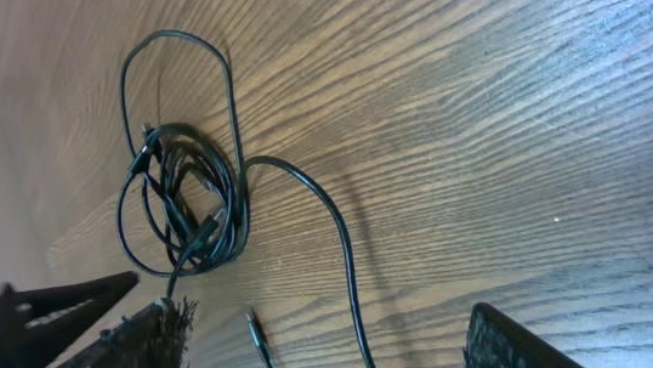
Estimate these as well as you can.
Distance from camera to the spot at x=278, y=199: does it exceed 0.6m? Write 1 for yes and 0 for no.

0

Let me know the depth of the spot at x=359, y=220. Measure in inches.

approx. 9.4in

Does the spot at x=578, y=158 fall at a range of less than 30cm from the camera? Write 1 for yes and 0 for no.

1

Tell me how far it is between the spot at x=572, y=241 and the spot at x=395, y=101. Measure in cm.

approx. 10.4cm

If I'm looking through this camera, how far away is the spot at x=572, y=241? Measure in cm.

approx. 16.4cm

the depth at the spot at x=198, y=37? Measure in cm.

approx. 30.9cm

